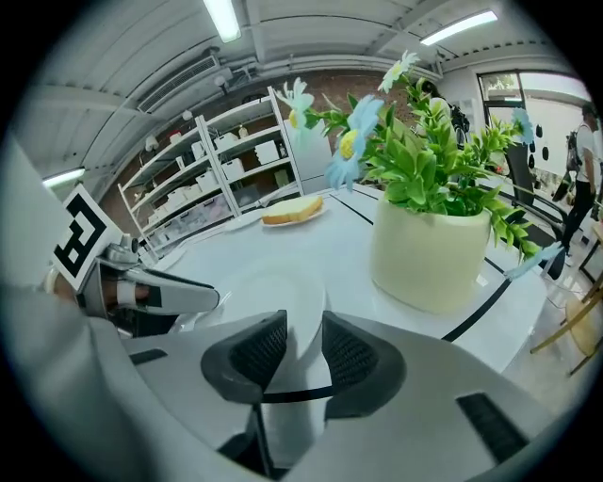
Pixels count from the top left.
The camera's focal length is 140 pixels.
Give me the depth of the spot at pixel <173, 203>. No need to be exact.
163cm.
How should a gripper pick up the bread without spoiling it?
Grip it gently by its sides so that the soft bread isn't squashed.
Given 370cm, is the spot at pixel <292, 143> nearer the camera than that? Yes or no?
Yes
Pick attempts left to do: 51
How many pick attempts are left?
51 pick attempts
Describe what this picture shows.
A fisheye view past gripper fingers shows a white table with a potted plant with daisy-like flowers and a piece of bread on a plate, with shelves and a person in the background.
How far off is the plate at <265, 293> from whoever took this picture? No need to be exact.
The depth is 14cm.
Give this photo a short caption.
Gripper at a table with flowers and bread
Depth estimate for the spot at pixel <190, 307>, please. No need to be exact.
I'd say 11cm.
